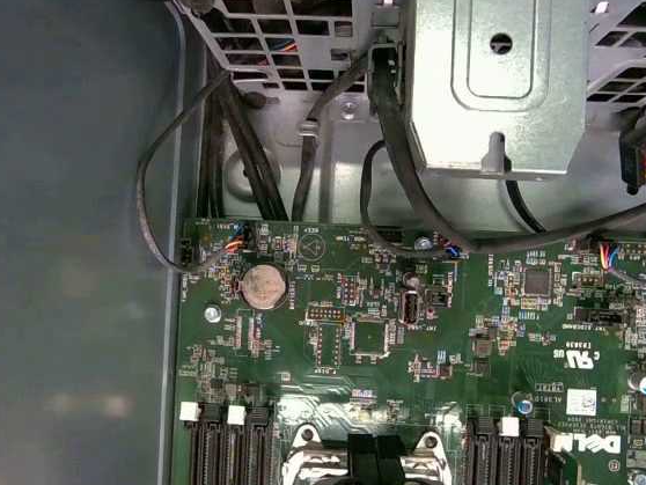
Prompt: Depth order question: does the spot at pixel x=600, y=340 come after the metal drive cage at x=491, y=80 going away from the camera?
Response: yep

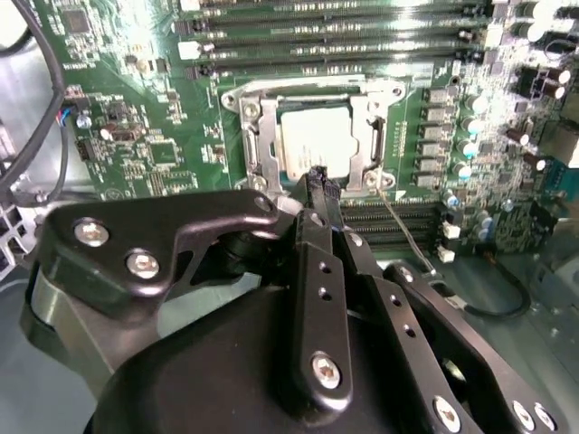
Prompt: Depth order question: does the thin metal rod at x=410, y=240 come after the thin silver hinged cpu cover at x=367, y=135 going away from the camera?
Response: yep

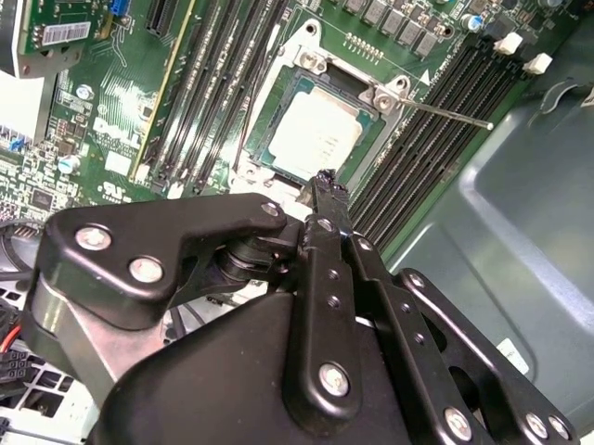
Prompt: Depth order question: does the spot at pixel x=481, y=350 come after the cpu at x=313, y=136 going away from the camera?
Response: nope

